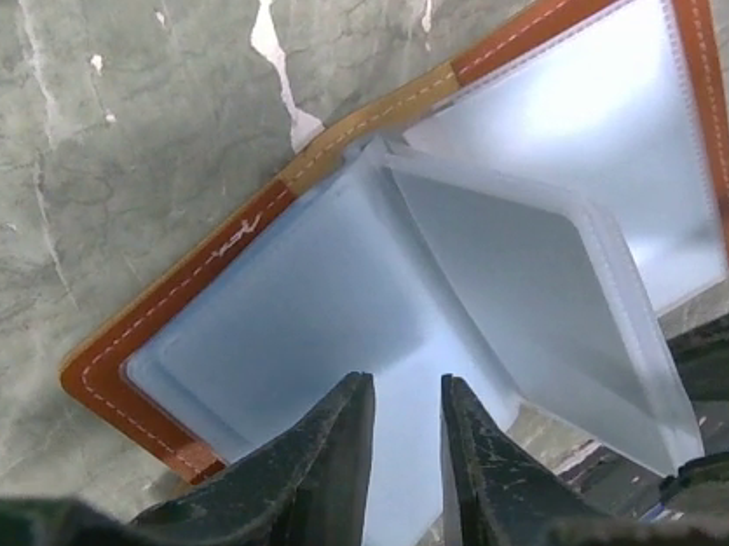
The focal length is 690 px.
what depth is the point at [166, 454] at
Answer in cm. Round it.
15 centimeters

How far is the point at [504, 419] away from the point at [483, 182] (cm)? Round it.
10 centimeters

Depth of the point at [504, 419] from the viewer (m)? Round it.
0.20 meters

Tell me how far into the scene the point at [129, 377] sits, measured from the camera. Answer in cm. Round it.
13 centimeters

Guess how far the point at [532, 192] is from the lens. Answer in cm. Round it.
10 centimeters

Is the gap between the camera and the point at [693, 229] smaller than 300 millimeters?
yes

